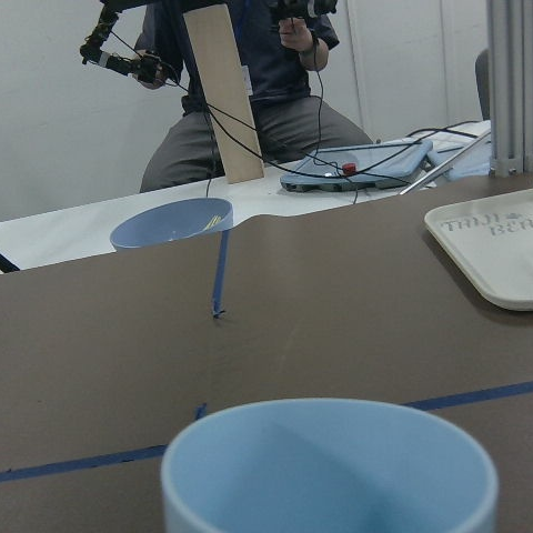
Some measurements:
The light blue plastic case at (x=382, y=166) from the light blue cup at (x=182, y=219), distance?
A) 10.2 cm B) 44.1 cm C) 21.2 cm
B
